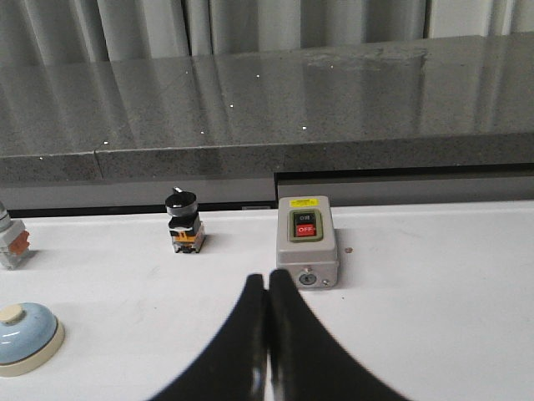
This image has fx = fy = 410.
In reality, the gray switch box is 5.5 centimeters wide.
